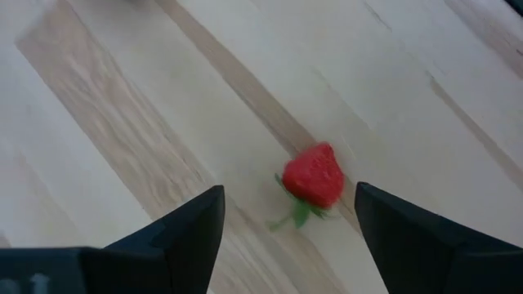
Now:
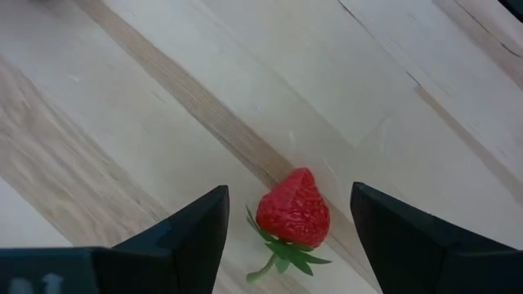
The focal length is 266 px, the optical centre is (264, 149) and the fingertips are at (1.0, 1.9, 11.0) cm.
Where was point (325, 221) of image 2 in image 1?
[338, 186]
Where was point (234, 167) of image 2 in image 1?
[266, 138]
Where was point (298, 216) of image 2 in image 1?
[316, 178]
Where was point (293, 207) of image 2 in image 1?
[313, 171]
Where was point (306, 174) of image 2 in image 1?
[326, 147]
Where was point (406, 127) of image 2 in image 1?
[419, 118]
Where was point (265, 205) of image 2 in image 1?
[290, 167]
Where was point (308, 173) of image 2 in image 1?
[328, 147]
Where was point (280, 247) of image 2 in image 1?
[298, 205]
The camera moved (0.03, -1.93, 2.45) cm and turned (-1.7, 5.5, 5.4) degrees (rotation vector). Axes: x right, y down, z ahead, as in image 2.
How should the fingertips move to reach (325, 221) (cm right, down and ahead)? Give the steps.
Match in image 1: (338, 186)
Lens distortion: small
Corrected for the turn = (338, 186) rotated by (1.7, -5.5, -5.4) degrees = (314, 172)
Parallax in y = 172 - 221 = -49 px
Pixels from centre = 172 - 149 = 23 px
Depth = (focal length * move down - pixels from centre * move ahead) / parallax = (266 * (-1.93) - 23 * 2.45) / (-49) = (-513.38 - 56.35) / (-49) = -569.73 / (-49) = 11.6 cm
Right of the camera = (x - centre x) * depth / focal length = (325 - 264) * 11.6 / 266 = 2.7 cm
Down from the camera = (y - centre y) * depth / focal length = (221 - 149) * 11.6 / 266 = 3.1 cm
Offset = (right, down, depth) - fingertips = (2.7, 3.1, 11.6) - (1.0, 1.9, 11.0) = (1.7, 1.2, 0.6) cm
Would closing now pinch that exact spot? maybe
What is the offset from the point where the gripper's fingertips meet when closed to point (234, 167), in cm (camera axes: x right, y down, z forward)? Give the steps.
Match in image 1: (266, 138)
Lens distortion: small
Corrected for the turn = (266, 138) rotated by (1.7, -5.5, -5.4) degrees = (239, 131)
Parallax in y = 131 - 167 = -36 px
Pixels from centre = 131 - 149 = -18 px
Depth = (focal length * move down - pixels from centre * move ahead) / parallax = (266 * (-1.93) - (-18) * 2.45) / (-36) = (-513.38 - (-44.1)) / (-36) = -469.28 / (-36) = 13.0 cm
Right of the camera = (x - centre x) * depth / focal length = (234 - 264) * 13.0 / 266 = -1.5 cm
Down from the camera = (y - centre y) * depth / focal length = (167 - 149) * 13.0 / 266 = 0.9 cm
Offset = (right, down, depth) - fingertips = (-1.5, 0.9, 13.0) - (1.0, 1.9, 11.0) = (-2.5, -1.0, 2.0) cm
Would closing now pinch that exact spot? no
